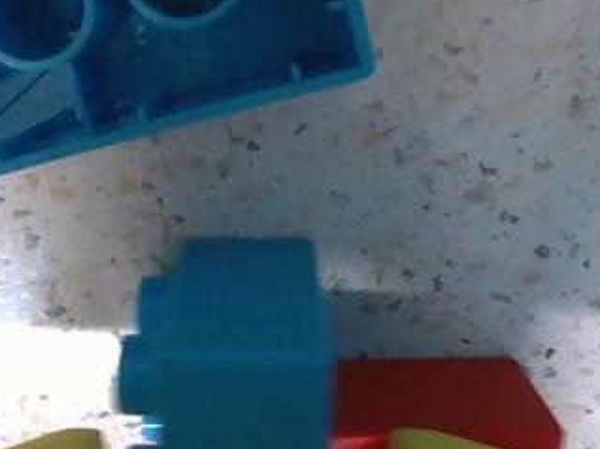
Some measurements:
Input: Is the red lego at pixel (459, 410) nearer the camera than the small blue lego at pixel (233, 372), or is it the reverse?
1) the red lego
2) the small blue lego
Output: 2
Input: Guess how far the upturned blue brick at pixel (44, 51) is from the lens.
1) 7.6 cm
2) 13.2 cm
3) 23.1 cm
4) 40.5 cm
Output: 1
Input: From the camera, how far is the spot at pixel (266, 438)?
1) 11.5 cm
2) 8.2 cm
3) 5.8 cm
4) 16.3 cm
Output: 2
